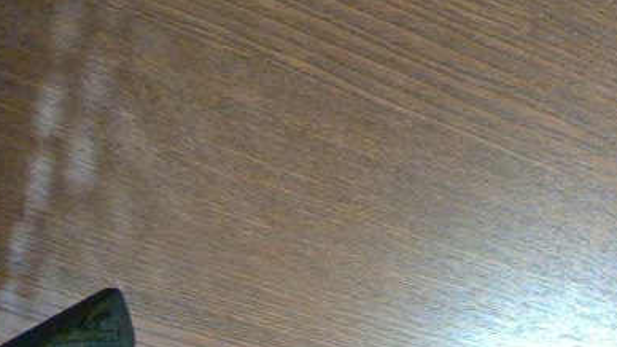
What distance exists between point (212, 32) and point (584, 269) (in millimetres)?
208

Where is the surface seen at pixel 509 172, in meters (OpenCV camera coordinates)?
(0.094, 0.000, 0.231)

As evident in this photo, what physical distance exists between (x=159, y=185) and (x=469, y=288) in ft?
0.516

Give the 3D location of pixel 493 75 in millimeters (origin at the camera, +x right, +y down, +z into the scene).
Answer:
(82, -43, 219)

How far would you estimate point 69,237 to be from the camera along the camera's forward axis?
0.271 metres

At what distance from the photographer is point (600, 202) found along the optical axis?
0.751 ft

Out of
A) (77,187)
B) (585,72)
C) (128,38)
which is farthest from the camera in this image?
(77,187)

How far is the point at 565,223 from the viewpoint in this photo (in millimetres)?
234

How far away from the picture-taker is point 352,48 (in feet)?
0.735

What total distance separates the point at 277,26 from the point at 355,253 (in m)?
0.113

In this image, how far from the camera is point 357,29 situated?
0.221 meters

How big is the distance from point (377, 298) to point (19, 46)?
0.201 m

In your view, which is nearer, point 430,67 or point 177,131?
point 430,67

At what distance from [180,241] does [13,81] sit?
0.339ft

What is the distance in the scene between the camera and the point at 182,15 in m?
0.230

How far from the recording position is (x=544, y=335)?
0.832 feet

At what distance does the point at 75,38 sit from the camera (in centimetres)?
24.0

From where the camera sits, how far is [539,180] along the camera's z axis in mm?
230

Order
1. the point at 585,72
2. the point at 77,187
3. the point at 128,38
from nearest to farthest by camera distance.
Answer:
the point at 585,72, the point at 128,38, the point at 77,187

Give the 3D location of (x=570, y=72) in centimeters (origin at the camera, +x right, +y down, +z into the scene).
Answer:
(11.6, -4.5, 21.3)

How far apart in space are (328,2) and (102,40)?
101mm

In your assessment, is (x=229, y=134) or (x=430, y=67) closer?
(x=430, y=67)

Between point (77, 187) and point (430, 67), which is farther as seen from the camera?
point (77, 187)
